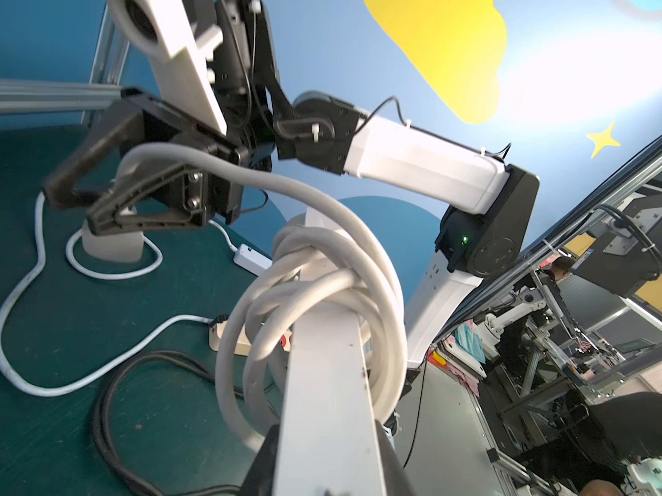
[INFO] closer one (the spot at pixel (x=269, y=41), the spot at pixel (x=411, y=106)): spot at pixel (x=269, y=41)
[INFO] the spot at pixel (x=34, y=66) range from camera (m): 0.446
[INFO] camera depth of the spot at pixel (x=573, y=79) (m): 0.583
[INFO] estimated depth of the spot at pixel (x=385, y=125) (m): 0.281
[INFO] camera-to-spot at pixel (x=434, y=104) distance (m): 0.605
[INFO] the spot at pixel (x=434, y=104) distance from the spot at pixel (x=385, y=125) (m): 0.397
